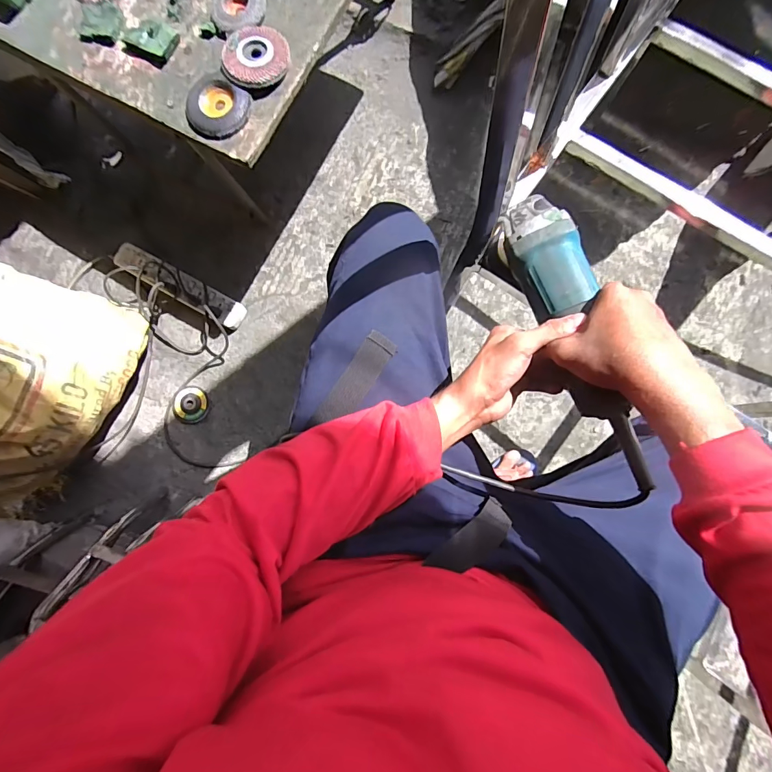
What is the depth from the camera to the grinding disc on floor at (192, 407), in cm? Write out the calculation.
Edges: (190, 386), (190, 424)
Actual size across the line of sight ≈ 9.1 cm
Size in the image = 424 − 386 = 38 px
Focal length ≈ 390 px
Depth = focal length × actual size ÷ size in the image = 390 × 9.1 ÷ 38 = 93.4 cm
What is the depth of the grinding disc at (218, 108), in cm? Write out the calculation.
Edges: (185, 106), (250, 106)
Actual size across the line of sight ≈ 9.4 cm
Size in the image = 250 − 185 = 65 px
Depth = focal length × actual size ÷ size in the image = 390 × 9.4 ÷ 65 = 56.4 cm
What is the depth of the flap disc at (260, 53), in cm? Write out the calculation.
Edges: (221, 57), (291, 57)
Actual size across the line of sight ≈ 10.1 cm
Size in the image = 291 − 221 = 70 px
Depth = focal length × actual size ÷ size in the image = 390 × 10.1 ÷ 70 = 56.3 cm
